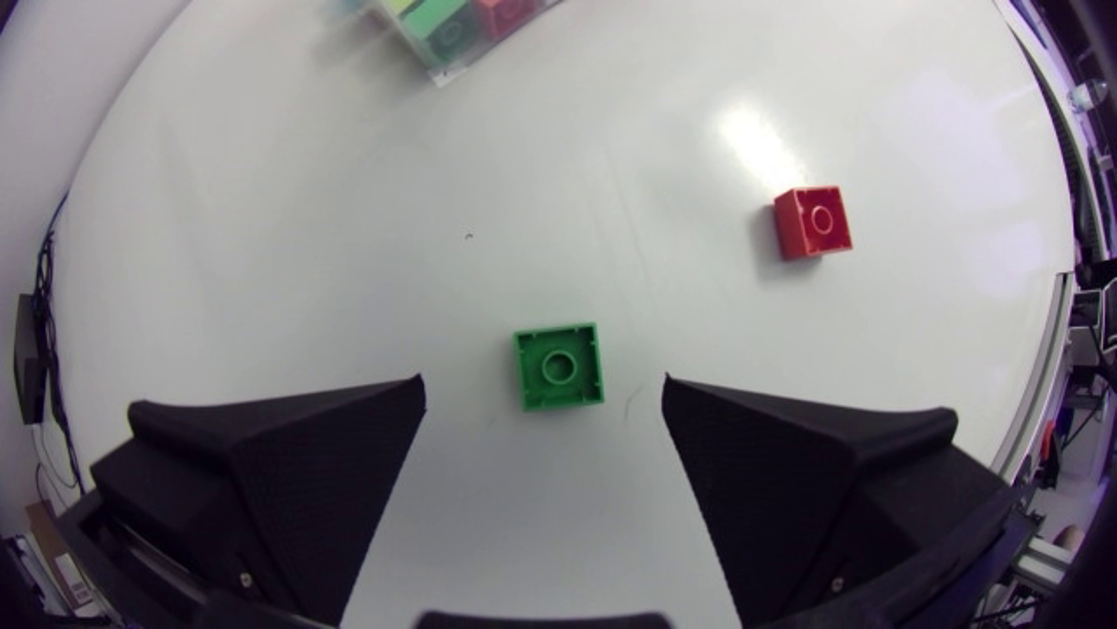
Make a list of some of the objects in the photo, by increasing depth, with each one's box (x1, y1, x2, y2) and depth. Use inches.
red toy brick: [775, 187, 853, 260]; 5.9 in
green toy brick: [513, 323, 604, 411]; 6.0 in
green toy brick: [403, 0, 480, 63]; 6.1 in
clear plastic container: [377, 0, 562, 84]; 6.3 in

